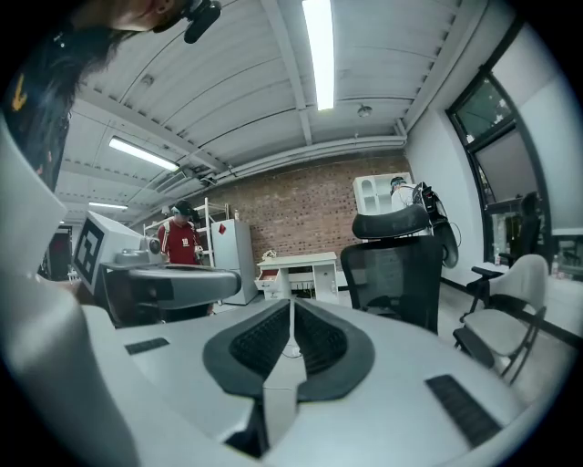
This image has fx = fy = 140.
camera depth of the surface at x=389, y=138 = 1719 mm.
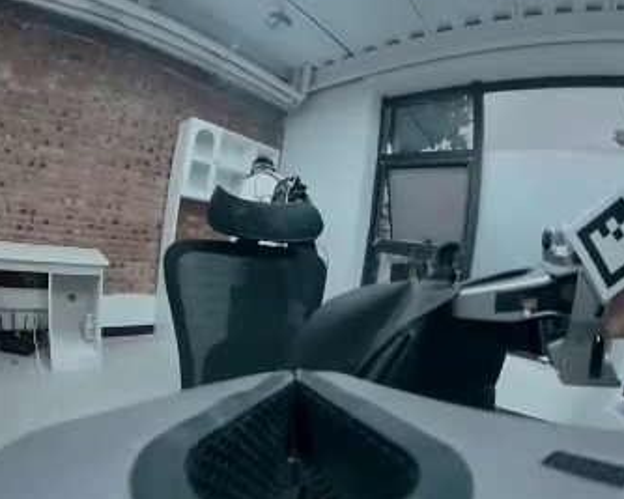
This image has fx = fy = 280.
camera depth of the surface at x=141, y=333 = 2162 mm.
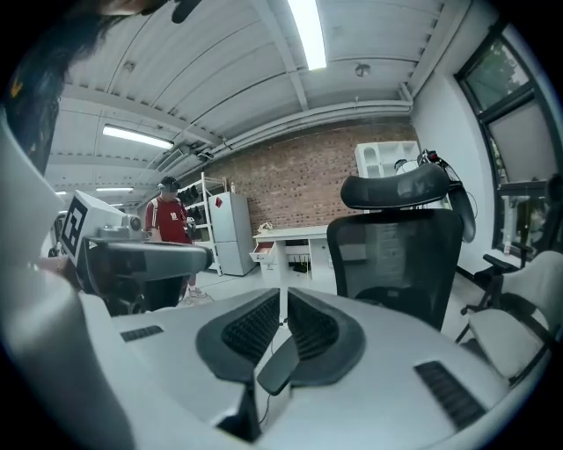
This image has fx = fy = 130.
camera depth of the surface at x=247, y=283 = 1982 mm.
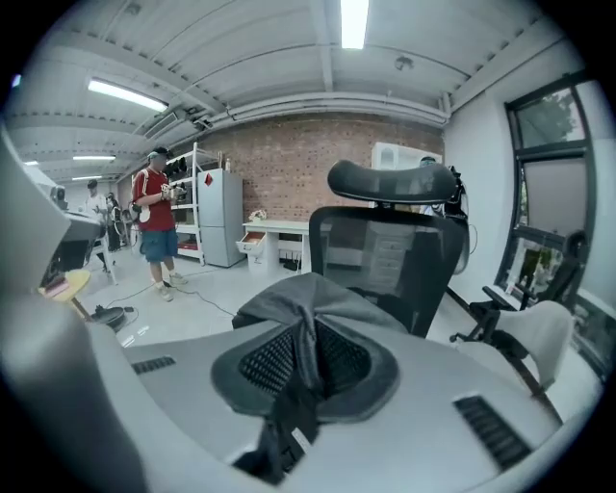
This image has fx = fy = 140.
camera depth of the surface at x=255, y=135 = 2030 mm.
